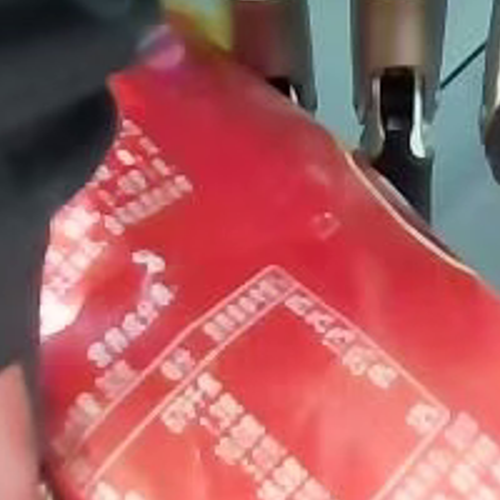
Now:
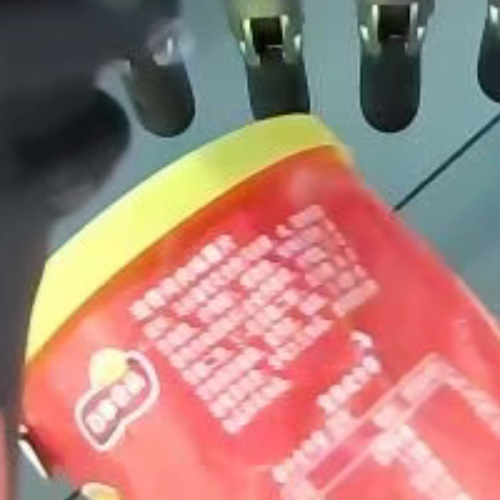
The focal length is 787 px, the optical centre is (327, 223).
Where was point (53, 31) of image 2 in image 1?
on the gripper
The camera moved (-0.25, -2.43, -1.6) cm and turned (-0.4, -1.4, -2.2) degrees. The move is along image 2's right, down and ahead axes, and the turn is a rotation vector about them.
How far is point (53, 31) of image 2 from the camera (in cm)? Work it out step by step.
Match in image 1: it moves with the camera, so can't triangulate
Depth by eye ≈ 5.2 cm
